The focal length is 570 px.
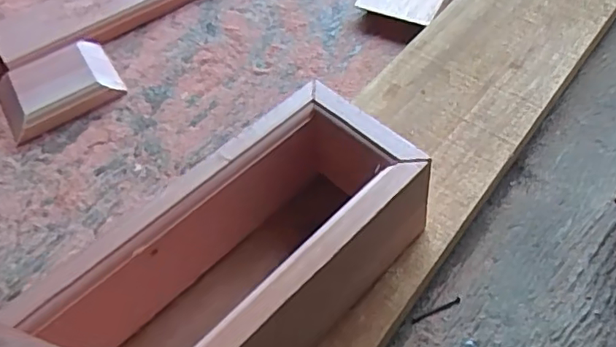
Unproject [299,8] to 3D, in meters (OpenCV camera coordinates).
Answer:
(-0.010, -0.239, 0.815)

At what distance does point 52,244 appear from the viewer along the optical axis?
0.648m

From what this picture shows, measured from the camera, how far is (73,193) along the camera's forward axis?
2.235ft

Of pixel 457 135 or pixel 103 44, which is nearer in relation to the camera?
pixel 457 135

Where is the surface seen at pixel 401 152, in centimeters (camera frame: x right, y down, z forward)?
(8.0, -1.8, 47.2)

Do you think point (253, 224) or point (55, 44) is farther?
point (55, 44)

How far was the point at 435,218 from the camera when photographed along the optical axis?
56.0 centimetres

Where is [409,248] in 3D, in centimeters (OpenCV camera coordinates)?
(10.0, 7.0, 54.6)

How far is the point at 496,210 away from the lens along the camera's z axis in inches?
23.42

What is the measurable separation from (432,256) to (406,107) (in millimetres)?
187

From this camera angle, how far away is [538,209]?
1.920 ft

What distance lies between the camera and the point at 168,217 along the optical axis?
1.532 feet

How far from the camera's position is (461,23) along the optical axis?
2.336 feet

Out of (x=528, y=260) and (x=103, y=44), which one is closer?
(x=528, y=260)

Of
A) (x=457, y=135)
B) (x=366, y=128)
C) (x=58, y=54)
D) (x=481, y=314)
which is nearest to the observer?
(x=366, y=128)

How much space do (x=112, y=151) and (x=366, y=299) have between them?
36.1cm

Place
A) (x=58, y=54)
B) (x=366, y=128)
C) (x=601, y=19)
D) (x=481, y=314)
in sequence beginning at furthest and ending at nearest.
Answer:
(x=58, y=54) > (x=601, y=19) > (x=481, y=314) > (x=366, y=128)

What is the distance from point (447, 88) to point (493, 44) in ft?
0.317

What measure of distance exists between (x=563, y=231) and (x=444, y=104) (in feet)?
0.632

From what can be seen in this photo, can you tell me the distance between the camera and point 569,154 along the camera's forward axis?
0.617 metres

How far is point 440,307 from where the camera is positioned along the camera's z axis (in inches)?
21.50

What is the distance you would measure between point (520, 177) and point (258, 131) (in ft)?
0.986

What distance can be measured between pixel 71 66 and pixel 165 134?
0.159 metres
